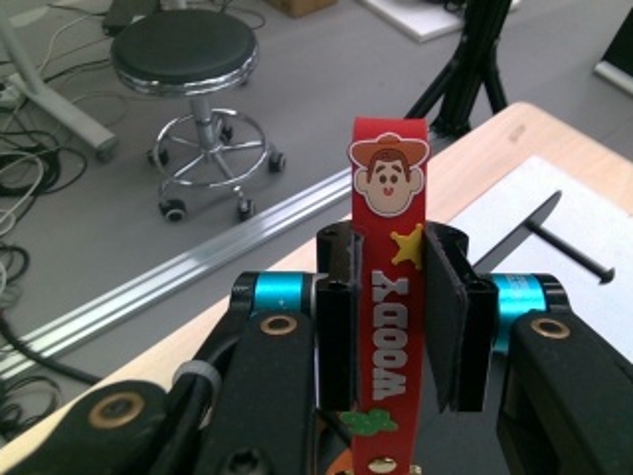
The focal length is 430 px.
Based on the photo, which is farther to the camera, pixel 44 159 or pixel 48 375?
pixel 44 159

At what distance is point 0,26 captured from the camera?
123.9 cm

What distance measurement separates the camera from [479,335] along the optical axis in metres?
0.070

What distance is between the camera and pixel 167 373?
1.171ft

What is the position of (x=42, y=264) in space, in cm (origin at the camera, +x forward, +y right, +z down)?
(113.2, -69.1, 6.8)

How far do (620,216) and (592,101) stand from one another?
1523 mm

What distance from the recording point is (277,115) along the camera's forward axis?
1519mm

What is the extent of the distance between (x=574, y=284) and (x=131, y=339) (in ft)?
3.108

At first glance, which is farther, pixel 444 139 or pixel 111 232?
pixel 444 139

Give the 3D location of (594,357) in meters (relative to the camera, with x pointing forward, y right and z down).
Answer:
(0.058, 0.039, 0.017)

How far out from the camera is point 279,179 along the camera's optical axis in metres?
1.341

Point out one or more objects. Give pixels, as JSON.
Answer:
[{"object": "red Woody strap", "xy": [386, 297]}]

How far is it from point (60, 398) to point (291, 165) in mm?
858

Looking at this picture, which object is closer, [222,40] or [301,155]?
[222,40]

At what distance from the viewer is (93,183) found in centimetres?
129.6

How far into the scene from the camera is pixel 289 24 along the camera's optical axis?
6.208 ft

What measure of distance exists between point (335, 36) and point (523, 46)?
85.5 centimetres

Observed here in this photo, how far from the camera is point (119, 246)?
116.9 centimetres
